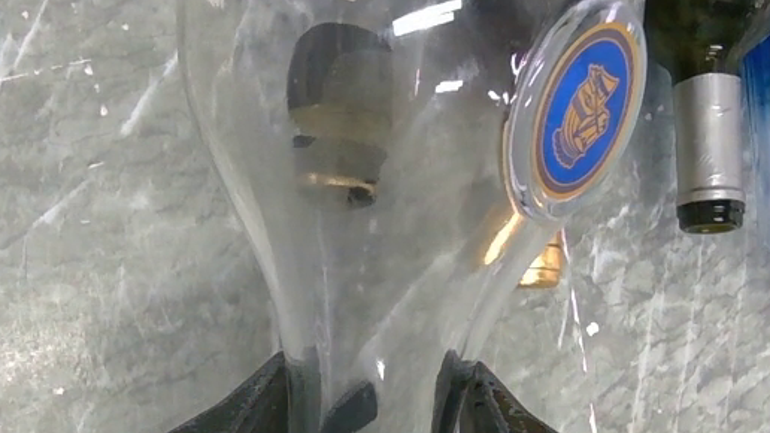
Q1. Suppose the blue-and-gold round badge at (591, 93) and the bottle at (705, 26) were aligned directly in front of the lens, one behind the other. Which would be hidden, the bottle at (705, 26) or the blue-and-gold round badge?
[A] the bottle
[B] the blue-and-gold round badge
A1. [A] the bottle

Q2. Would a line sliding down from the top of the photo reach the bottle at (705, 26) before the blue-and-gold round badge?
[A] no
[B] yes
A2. [B] yes

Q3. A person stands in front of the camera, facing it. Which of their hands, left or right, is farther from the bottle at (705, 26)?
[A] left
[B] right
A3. [B] right

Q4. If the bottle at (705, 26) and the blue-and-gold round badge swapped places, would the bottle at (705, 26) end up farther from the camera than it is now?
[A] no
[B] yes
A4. [A] no

